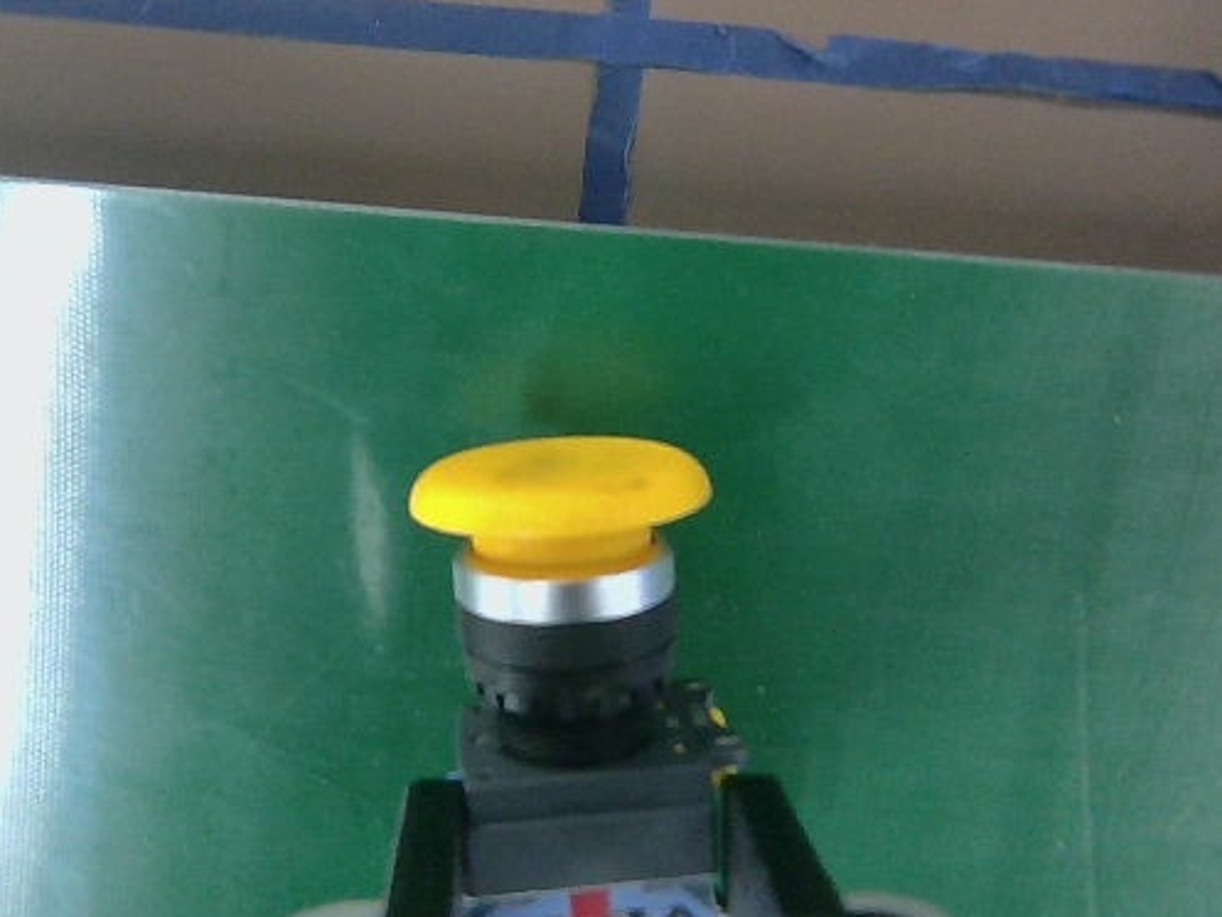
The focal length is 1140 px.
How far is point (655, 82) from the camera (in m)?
0.236
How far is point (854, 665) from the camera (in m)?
0.182
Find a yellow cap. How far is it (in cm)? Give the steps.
Position in the image: (554, 507)
Edges: (411, 506), (699, 506)
Size in the image = 699 - 411 = 288 px
True size: about 3.9 cm
Depth = focal length * true size / size in the image = 1140 * 3.9 / 288 = 15.4 cm
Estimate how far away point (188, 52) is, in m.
0.239
